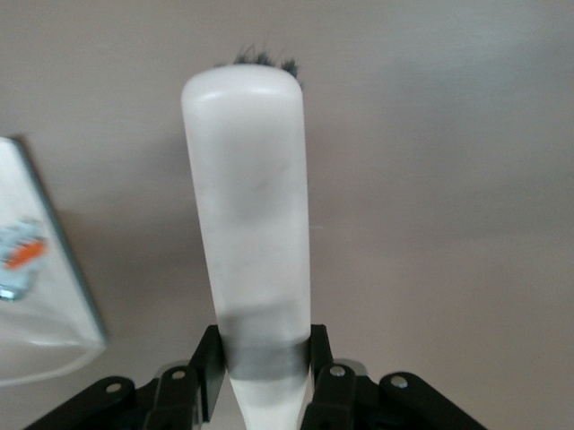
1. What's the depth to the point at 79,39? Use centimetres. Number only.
27.5
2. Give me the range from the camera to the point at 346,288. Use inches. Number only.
12.5
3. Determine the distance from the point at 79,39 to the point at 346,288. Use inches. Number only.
12.0
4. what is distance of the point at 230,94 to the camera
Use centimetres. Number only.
10.6
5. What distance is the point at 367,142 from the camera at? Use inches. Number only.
10.8
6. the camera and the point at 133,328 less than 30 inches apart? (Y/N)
Y
